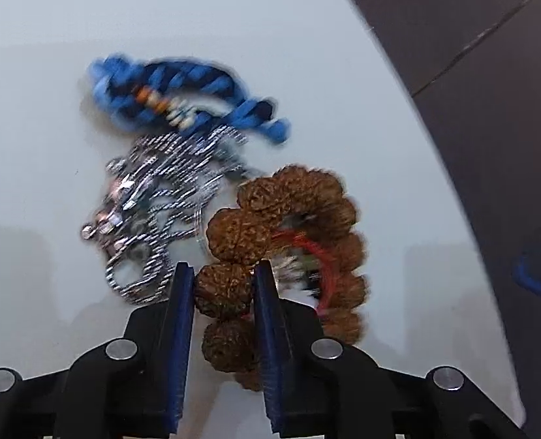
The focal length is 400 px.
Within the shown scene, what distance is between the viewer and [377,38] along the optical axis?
671 millimetres

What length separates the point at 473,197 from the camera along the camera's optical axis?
1.955 ft

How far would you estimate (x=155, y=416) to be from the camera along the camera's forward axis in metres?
0.067

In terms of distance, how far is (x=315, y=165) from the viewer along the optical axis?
205 mm

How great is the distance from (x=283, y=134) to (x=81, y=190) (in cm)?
10.0

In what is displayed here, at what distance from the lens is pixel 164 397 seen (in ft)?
0.232

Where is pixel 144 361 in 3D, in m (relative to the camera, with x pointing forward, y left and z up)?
(0.078, 0.025, -0.031)

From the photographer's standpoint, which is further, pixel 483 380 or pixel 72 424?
pixel 483 380

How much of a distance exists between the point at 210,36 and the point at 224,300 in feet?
0.486

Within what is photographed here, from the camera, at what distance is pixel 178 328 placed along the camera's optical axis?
0.091m

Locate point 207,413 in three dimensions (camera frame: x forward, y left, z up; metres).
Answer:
(0.144, 0.022, -0.077)

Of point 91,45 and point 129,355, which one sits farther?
point 91,45

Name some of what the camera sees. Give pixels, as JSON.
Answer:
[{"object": "silver chain", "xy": [155, 197]}, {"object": "brown seed-bead bracelet", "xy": [288, 241]}, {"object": "blue braided bracelet", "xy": [166, 92]}]

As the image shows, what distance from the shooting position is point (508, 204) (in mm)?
545

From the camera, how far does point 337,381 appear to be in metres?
0.073

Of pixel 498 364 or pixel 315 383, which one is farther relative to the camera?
pixel 498 364

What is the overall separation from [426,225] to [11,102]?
229mm

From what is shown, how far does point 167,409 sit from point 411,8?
0.706 meters
